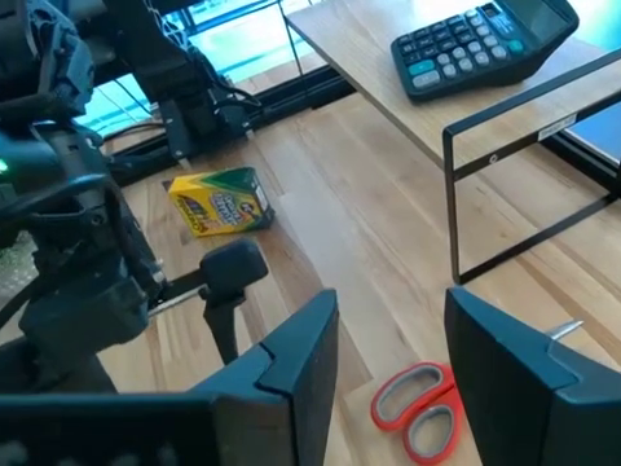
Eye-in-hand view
The z-distance from the camera to the spot at (x=347, y=312) is 41.1 cm.
The scissors at (x=413, y=408) appears at a camera distance of 32.4 cm.
The distance between the lens and the spot at (x=78, y=255) is 24.5 cm.
Comparing the spot at (x=263, y=333) with the spot at (x=611, y=78), the object at greater depth is the spot at (x=263, y=333).
Depth comparison of the spot at (x=544, y=184) and the spot at (x=405, y=96): the farther is the spot at (x=544, y=184).
The spot at (x=512, y=294) has a depth from the camera of 37.4 cm.
